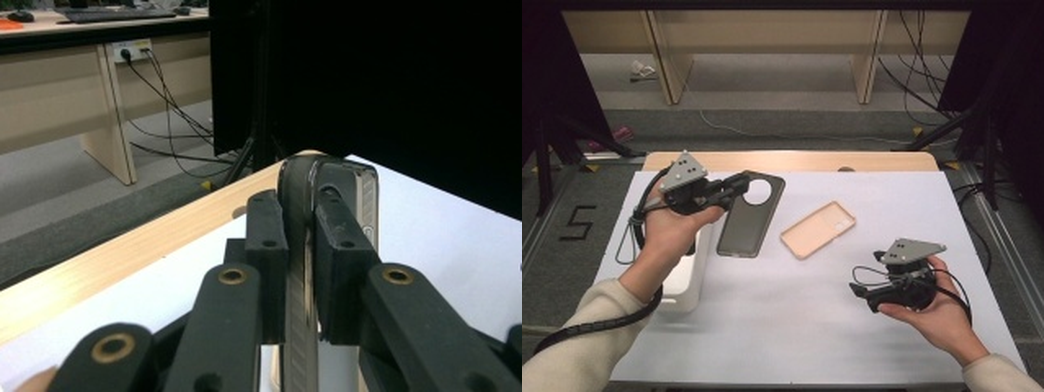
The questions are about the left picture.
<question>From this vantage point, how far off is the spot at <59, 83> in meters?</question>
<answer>1.40</answer>
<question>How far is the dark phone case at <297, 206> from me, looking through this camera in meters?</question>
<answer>0.10</answer>
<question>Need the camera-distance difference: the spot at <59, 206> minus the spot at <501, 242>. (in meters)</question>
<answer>1.20</answer>
